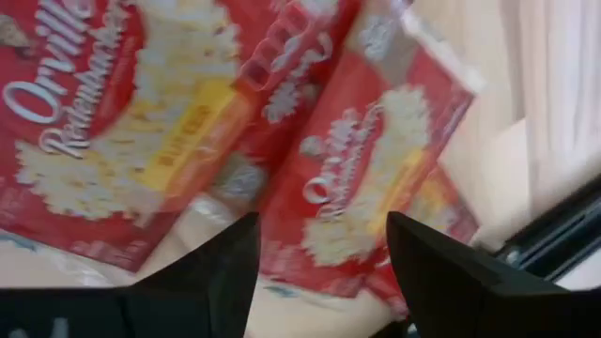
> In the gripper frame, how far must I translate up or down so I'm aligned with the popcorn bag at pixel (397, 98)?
Up by 35 millimeters.
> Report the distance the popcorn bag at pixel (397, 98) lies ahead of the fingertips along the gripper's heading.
75 millimeters.
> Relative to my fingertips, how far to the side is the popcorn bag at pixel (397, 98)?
Right by 43 millimeters.
